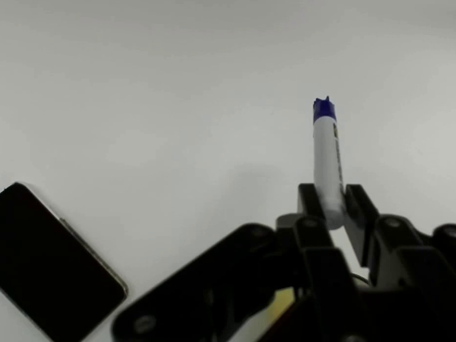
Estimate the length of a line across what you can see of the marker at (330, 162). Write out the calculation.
True span ≈ 1.4 cm
Opposite edges: (314, 164), (340, 161)
Apparent span = √((340 - 314)² + (164 - 161)²) = 26 px
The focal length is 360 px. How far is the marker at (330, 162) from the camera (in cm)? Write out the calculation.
Distance from the camera = focal length · true span / apparent span = 360 · 1.4 / 26 = 19.4 cm
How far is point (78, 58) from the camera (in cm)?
36.3
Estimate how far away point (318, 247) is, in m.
0.106
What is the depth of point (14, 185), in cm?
32.6
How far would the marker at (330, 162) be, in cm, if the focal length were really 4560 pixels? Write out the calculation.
Distance from the camera = focal length · true span / apparent span = 4560 · 1.4 / 26 = 245.5 cm
